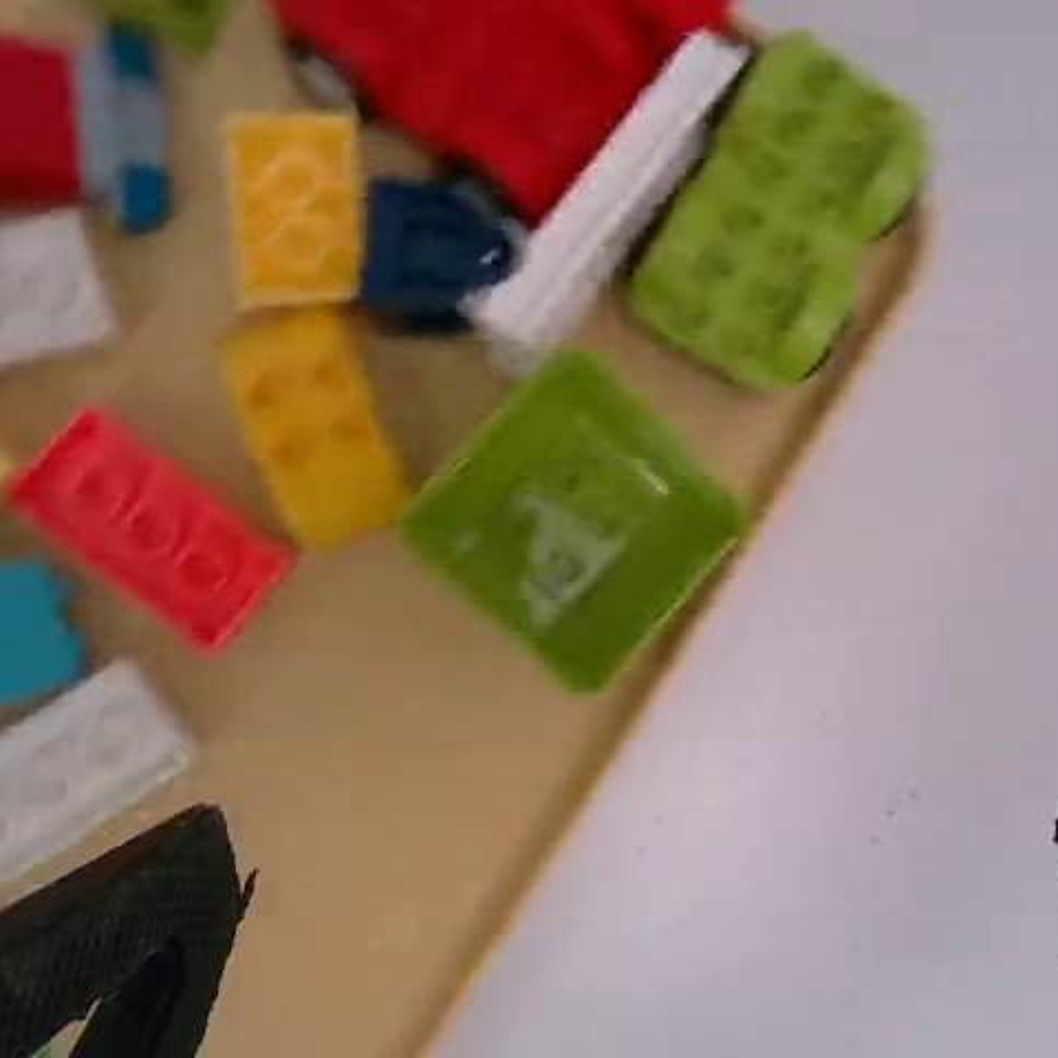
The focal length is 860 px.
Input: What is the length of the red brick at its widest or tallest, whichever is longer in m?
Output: 0.066 meters.
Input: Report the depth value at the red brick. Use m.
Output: 0.223 meters.
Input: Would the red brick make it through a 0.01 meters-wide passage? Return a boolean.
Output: False
